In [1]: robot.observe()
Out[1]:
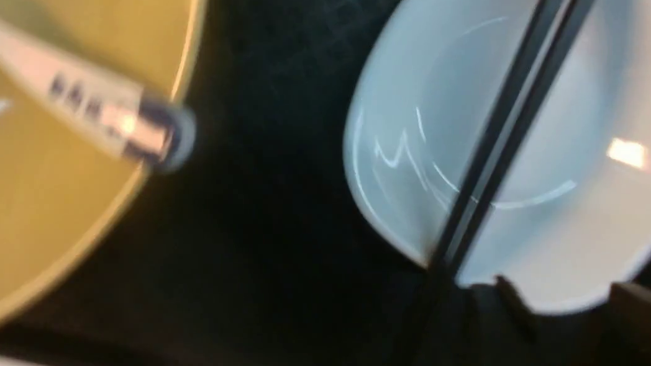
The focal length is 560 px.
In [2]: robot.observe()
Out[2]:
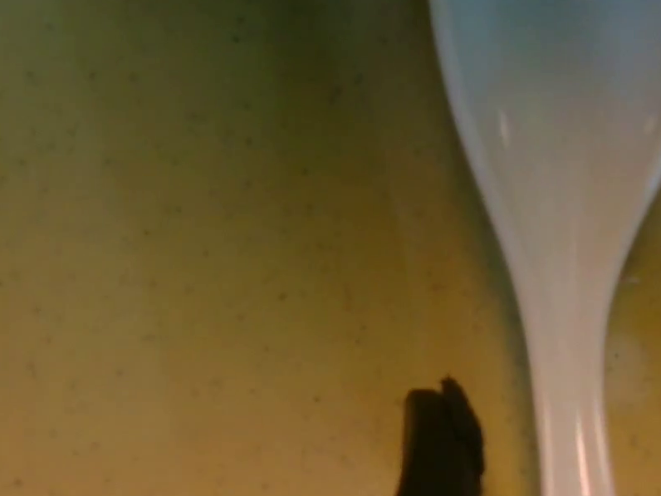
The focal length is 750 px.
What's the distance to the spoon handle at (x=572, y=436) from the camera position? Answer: 0.148 metres
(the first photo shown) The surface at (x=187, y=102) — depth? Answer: 0.227 metres
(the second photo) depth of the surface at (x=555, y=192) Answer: 0.137 metres
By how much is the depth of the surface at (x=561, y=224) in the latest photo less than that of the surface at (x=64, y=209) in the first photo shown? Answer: 0.047 metres
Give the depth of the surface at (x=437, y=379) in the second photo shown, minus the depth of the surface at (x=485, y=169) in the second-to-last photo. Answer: -0.080 metres
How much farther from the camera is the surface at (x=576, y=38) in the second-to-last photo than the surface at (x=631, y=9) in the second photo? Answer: 0.082 metres
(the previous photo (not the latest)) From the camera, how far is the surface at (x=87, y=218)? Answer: 0.173 metres
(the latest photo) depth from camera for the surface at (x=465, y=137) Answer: 0.133 metres
